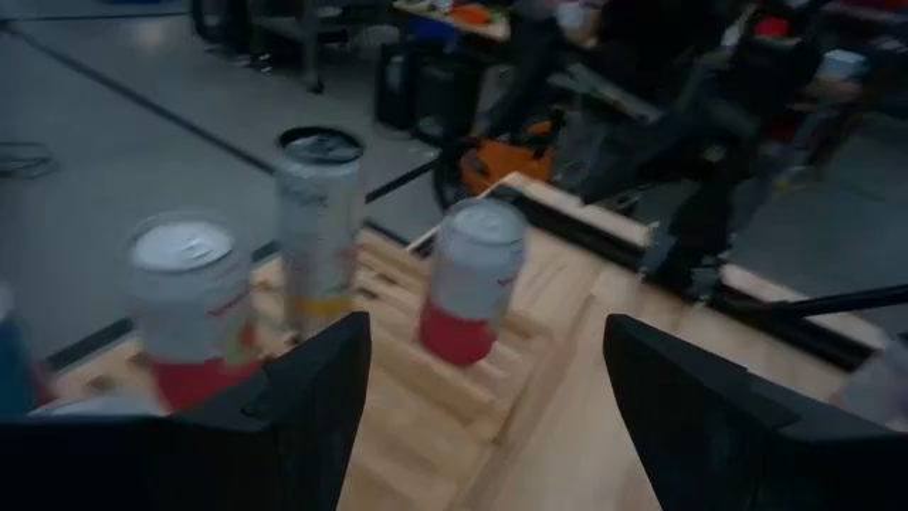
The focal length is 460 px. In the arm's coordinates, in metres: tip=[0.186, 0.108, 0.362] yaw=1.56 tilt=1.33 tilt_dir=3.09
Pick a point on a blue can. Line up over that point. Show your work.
Blue can: pixel (23, 378)
Where the gripper would land: below the picture
Error right in the picture ≈ -0.171 m
Error up in the picture ≈ 0.045 m
Picture right, in the arm's axes = (cos(yaw), sin(yaw)) = (cos(1.56), sin(1.56)) = (0.011, 1.000)
Picture up, in the arm's axes = (-sin(yaw), cos(yaw)) = (-1.000, 0.011)
Move = error right × picture right + error up × picture up = -0.171 × (0.011, 1.000) + 0.045 × (-1.000, 0.011) = (-0.047, -0.171) m
Goal = tip + move = (0.186, 0.108) + (-0.047, -0.171) = (0.139, -0.063) m
Distance to move = √((-0.047)² + (-0.171)²) = 0.177 m
Lined up before the move (within 0.02 m)? 0.177 ≥ 0.02, so no
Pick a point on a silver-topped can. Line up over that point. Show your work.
Silver-topped can: pixel (190, 267)
Where the gripper would land: below the picture
Error right in the picture ≈ -0.135 m
Error up in the picture ≈ 0.111 m
Picture right, in the arm's axes = (cos(yaw), sin(yaw)) = (cos(1.56), sin(1.56)) = (0.011, 1.000)
Picture up, in the arm's axes = (-sin(yaw), cos(yaw)) = (-1.000, 0.011)
Move = error right × picture right + error up × picture up = -0.135 × (0.011, 1.000) + 0.111 × (-1.000, 0.011) = (-0.112, -0.134) m
Goal = tip + move = (0.186, 0.108) + (-0.112, -0.134) = (0.074, -0.026) m
Distance to move = √((-0.112)² + (-0.134)²) = 0.175 m
Lined up before the move (within 0.02 m)? 0.175 ≥ 0.02, so no
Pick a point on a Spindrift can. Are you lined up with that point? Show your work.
Spindrift can: pixel (484, 226)
Where the gripper would land: below the picture
Error right in the picture ≈ 0.021 m
Error up in the picture ≈ 0.191 m
Picture right, in the arm's axes = (cos(yaw), sin(yaw)) = (cos(1.56), sin(1.56)) = (0.011, 1.000)
Picture up, in the arm's axes = (-sin(yaw), cos(yaw)) = (-1.000, 0.011)
Move = error right × picture right + error up × picture up = 0.021 × (0.011, 1.000) + 0.191 × (-1.000, 0.011) = (-0.191, 0.023) m
Goal = tip + move = (0.186, 0.108) + (-0.191, 0.023) = (-0.005, 0.131) m
Distance to move = √((-0.191)² + 0.023²) = 0.192 m
Lined up (within 0.02 m)? 0.192 ≥ 0.02, so no
